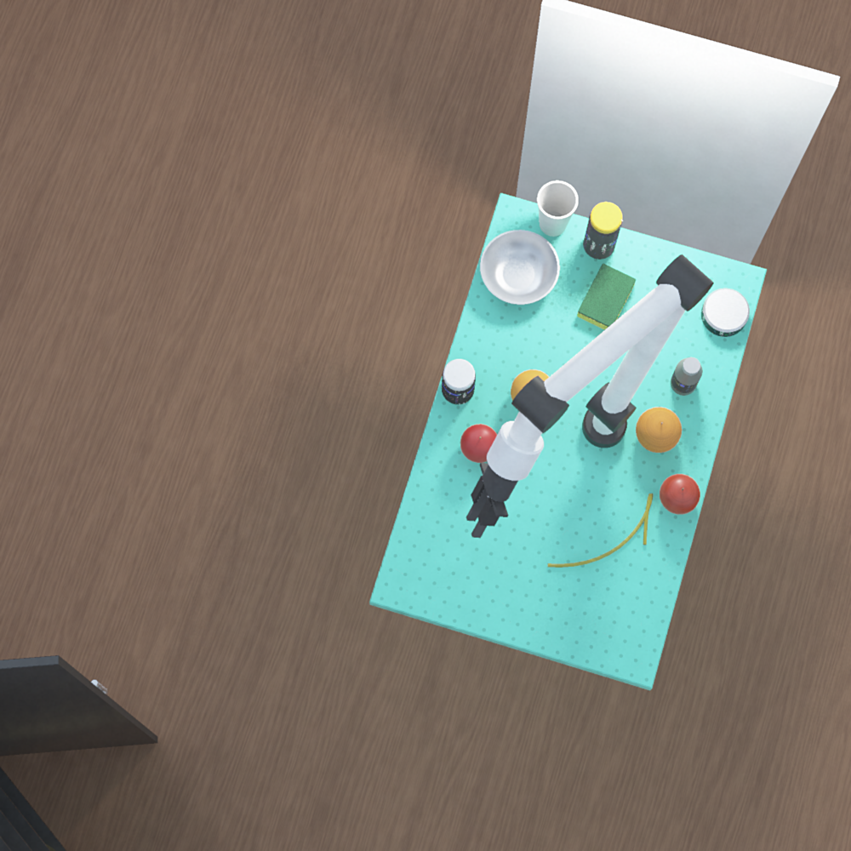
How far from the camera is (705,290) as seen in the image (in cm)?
277.5

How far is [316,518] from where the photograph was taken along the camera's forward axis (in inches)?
157.52

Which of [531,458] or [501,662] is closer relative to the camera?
[531,458]

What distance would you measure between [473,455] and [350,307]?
3.214ft

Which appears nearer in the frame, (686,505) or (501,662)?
(686,505)

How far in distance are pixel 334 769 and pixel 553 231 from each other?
1252mm

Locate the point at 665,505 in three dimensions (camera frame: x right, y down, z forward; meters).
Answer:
(0.422, 0.142, 3.233)

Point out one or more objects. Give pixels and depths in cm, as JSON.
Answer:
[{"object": "jar", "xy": [458, 381], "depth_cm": 323.2}]

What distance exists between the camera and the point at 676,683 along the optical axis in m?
3.907

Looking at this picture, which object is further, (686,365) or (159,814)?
(159,814)

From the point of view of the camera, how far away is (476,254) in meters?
4.171

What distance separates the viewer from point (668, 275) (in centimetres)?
277.2

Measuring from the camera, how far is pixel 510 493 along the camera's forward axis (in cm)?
288.3

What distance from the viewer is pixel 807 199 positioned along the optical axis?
13.819 feet

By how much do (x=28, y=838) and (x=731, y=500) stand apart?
5.375ft

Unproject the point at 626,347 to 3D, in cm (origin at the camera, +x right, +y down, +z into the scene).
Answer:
(30.5, -11.8, 278.0)

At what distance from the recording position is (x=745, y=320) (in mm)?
3331

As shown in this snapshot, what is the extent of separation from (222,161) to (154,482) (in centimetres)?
77.2
